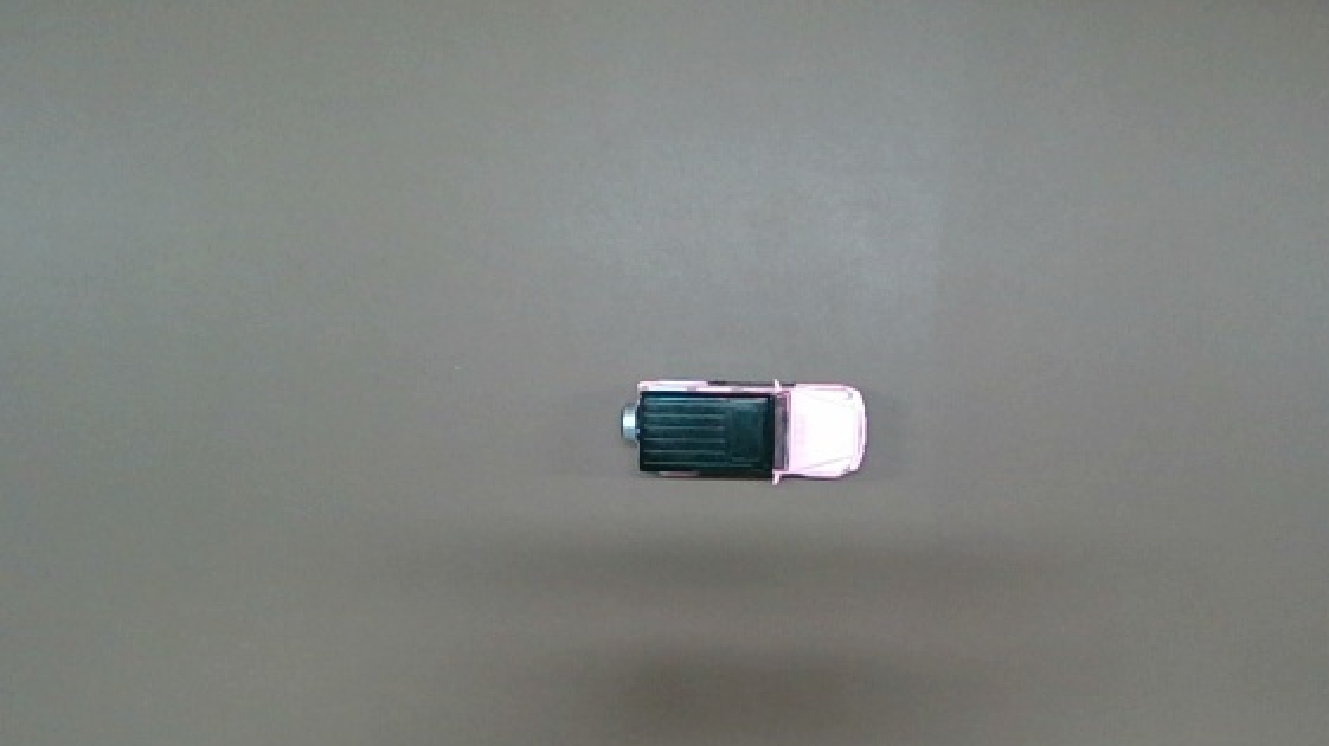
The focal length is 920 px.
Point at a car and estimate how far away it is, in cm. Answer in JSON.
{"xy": [697, 429], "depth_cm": 47.9}
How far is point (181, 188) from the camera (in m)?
0.513
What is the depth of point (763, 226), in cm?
51.4
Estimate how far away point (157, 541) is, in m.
0.537
